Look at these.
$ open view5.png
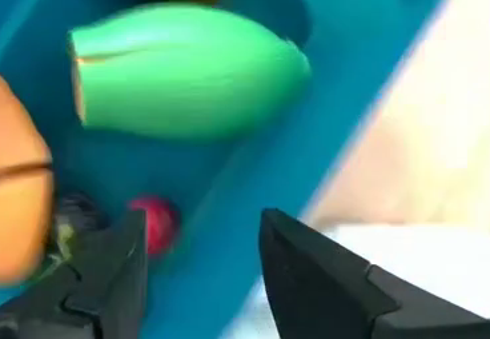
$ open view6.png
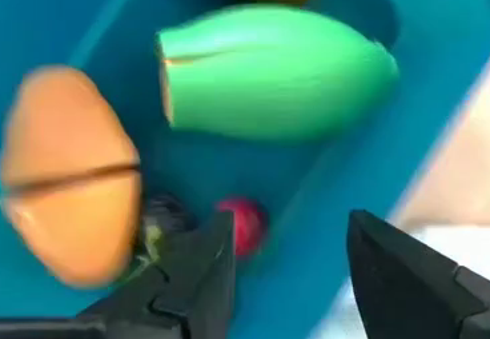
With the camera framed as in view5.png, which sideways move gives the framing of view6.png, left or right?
Left.
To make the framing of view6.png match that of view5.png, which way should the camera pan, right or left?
Right.
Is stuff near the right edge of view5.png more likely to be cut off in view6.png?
Yes.
